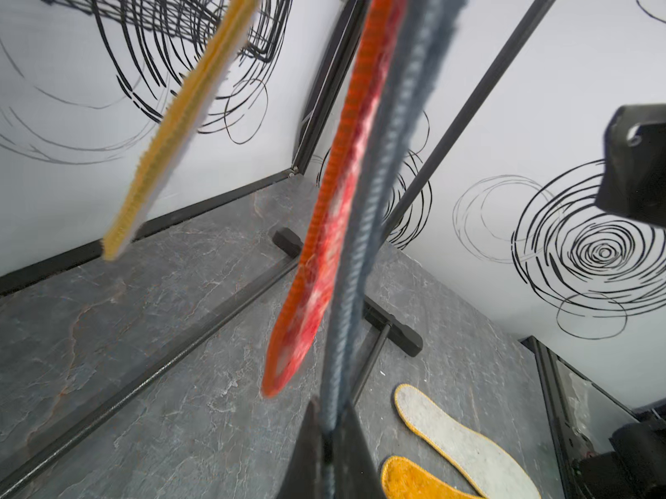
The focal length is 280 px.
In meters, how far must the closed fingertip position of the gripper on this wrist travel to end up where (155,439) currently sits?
0.252

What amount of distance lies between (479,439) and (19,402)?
0.530m

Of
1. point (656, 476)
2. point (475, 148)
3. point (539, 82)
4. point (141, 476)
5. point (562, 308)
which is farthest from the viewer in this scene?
point (562, 308)

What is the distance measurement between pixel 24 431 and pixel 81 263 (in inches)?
7.16

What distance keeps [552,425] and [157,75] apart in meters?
0.820

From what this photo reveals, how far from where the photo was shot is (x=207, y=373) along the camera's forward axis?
31.0cm

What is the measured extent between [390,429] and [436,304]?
309 mm

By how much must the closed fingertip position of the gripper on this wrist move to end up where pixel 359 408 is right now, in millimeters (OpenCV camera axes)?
(36, 145, 272)

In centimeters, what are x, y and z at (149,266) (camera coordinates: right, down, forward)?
(-24.3, 2.1, 36.3)

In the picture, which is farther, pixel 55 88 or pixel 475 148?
pixel 475 148

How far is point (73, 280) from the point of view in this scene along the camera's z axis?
30.9 centimetres

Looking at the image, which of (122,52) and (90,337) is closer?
(90,337)

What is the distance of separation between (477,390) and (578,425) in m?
0.239

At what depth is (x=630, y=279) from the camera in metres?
0.581

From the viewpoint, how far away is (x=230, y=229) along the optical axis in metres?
0.480

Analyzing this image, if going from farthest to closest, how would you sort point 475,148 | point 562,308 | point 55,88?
point 562,308 → point 475,148 → point 55,88

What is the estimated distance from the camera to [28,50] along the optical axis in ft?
0.788

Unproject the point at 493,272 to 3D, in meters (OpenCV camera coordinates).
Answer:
(0.389, 0.054, 0.686)

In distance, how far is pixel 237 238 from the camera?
1.550 feet

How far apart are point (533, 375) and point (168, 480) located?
675 mm

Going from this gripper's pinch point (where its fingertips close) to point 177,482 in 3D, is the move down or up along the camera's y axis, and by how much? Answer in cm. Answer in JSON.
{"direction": "down", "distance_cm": 14.0}

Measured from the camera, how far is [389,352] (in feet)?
1.496

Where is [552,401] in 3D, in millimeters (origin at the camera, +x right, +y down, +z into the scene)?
(435, 283, 556)

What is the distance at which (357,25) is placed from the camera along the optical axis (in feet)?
1.947

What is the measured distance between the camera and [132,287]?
33.5cm

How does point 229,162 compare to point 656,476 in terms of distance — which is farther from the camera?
point 229,162

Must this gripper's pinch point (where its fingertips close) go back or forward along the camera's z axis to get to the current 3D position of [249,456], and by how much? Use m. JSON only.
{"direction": "forward", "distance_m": 0.181}
